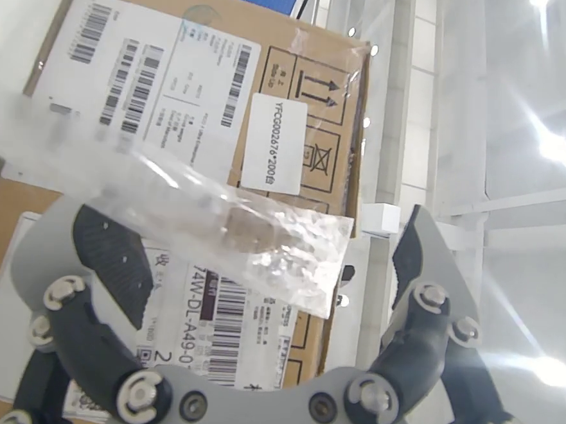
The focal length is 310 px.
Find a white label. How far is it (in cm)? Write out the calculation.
Location: (276, 133)
Edges: (269, 191), (282, 98)
Span in pixels = sqrt((282 - 269)^2 + (191 - 98)^2) = 94 px
Actual span: about 5.0 cm
Distance from the camera = focal length * actual span / span in pixels = 310 * 5.0 / 94 = 16.5 cm
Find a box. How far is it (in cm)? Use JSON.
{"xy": [185, 67], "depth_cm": 15.1}
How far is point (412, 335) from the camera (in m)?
0.07
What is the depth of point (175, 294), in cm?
13.4
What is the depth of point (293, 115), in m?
0.16
